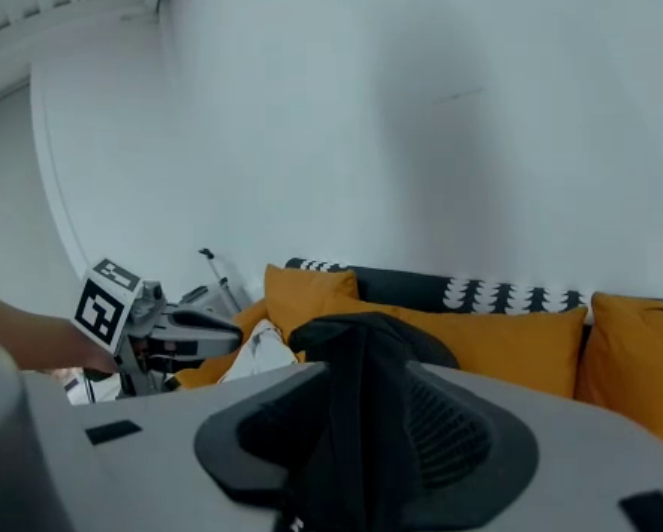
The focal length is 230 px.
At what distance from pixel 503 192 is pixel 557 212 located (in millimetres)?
107

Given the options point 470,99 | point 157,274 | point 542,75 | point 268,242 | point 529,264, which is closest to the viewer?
point 542,75

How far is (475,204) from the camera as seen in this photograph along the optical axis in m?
0.392

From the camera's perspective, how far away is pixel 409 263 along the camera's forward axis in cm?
58.6

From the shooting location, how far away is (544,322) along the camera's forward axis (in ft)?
0.857

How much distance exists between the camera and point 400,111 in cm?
40.8

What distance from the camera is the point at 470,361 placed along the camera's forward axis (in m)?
0.296

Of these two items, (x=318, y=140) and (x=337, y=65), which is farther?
(x=318, y=140)

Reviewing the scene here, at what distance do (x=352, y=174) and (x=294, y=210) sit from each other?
343mm

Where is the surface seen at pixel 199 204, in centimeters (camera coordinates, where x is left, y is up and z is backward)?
(107.6, 47.8, -169.1)

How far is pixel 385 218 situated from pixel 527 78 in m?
0.442

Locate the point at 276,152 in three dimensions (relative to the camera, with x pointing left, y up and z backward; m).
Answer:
(0.217, 0.423, -0.788)

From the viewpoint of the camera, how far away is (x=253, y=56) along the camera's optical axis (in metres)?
0.636

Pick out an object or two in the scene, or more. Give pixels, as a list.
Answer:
- wider black strap [356, 466]
- backpack [361, 342]

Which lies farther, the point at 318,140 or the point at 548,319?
the point at 318,140

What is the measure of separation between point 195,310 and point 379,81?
0.566 metres

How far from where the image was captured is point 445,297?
485 mm

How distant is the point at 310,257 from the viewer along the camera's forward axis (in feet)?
3.064
